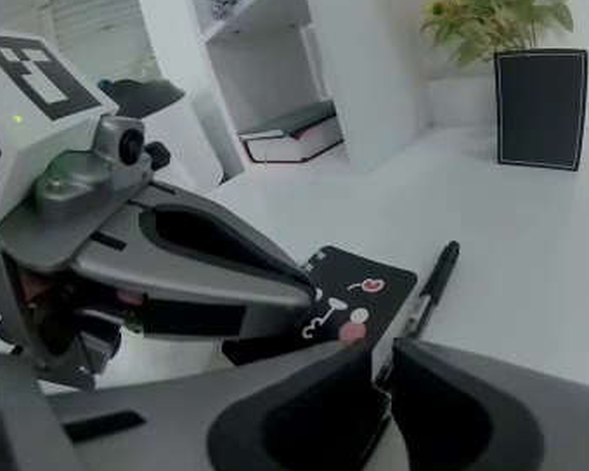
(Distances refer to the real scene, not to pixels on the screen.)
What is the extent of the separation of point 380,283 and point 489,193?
14.2 cm

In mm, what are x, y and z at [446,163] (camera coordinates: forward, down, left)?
(259, -84, -171)

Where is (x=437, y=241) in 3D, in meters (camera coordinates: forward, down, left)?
(0.168, 0.006, -0.101)

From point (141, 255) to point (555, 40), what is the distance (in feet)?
1.607

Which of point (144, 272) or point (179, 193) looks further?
point (179, 193)

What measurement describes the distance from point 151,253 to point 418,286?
0.445 feet

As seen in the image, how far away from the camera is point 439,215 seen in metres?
0.190

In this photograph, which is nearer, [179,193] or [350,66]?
[179,193]

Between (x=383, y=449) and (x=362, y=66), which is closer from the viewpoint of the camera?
(x=383, y=449)

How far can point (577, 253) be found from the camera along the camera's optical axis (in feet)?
0.328

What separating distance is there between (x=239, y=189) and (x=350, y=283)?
0.308 m

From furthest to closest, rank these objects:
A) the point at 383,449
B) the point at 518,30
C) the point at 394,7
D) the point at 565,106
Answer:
the point at 394,7 → the point at 518,30 → the point at 565,106 → the point at 383,449

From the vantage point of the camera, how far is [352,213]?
24.3cm

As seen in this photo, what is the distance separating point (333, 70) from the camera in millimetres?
251

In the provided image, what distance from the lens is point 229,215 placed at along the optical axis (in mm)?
164

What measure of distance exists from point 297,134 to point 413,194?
8.28 inches

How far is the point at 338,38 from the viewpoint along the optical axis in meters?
0.240

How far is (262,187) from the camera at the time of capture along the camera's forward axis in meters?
0.394

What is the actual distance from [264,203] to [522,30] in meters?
0.393

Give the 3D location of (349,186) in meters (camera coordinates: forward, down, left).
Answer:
(0.297, -0.057, -0.062)

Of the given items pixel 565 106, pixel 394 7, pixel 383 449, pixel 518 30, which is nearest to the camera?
pixel 383 449

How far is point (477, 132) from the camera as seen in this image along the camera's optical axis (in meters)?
0.305

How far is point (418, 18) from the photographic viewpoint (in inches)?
12.00
